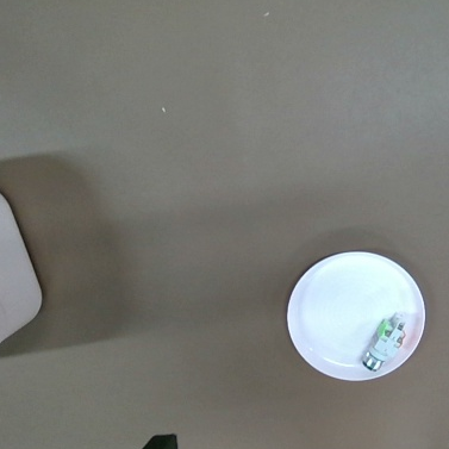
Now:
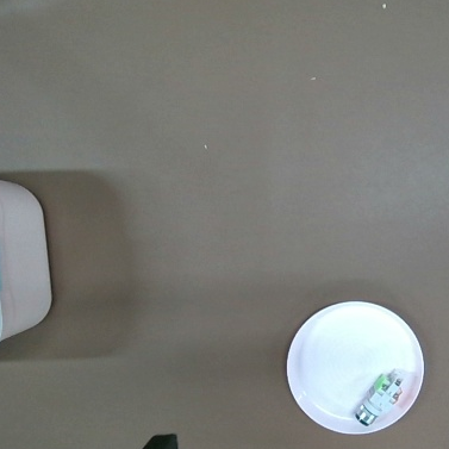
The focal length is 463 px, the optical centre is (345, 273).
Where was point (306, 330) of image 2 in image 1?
[302, 287]
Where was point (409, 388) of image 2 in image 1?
[412, 330]
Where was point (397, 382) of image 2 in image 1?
[399, 327]
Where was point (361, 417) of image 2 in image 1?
[368, 363]
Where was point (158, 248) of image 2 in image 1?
[137, 224]
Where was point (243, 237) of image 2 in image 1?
[222, 201]
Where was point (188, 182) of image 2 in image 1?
[153, 151]
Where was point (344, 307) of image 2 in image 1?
[337, 259]
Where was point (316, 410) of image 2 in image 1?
[323, 361]
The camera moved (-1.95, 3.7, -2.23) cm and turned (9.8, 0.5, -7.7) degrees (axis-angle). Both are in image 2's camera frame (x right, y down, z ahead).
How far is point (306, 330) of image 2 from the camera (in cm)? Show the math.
Same point in image 1: (302, 287)
Lens distortion: small
Without the rotation = (302, 287) rotated by (-9.8, -0.5, 7.7) degrees = (290, 361)
Shift in y = 361 - 330 = 31 px
Pixels from centre = 361 - 273 = 88 px
Depth = (focal length * move down - pixels from centre * move ahead) / shift = (463 * 3.7 - 88 * (-2.23)) / 31 = (1713.1 - (-196.24)) / 31 = 1909.34 / 31 = 61.6 cm
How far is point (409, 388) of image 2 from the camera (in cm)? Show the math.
Same point in image 1: (412, 330)
Lens distortion: small
Without the rotation = (412, 330) rotated by (-9.8, -0.5, 7.7) degrees = (396, 421)
Shift in y = 421 - 388 = 33 px
Pixels from centre = 421 - 273 = 148 px
Depth = (focal length * move down - pixels from centre * move ahead) / shift = (463 * 3.7 - 148 * (-2.23)) / 33 = (1713.1 - (-330.04)) / 33 = 2043.14 / 33 = 61.9 cm
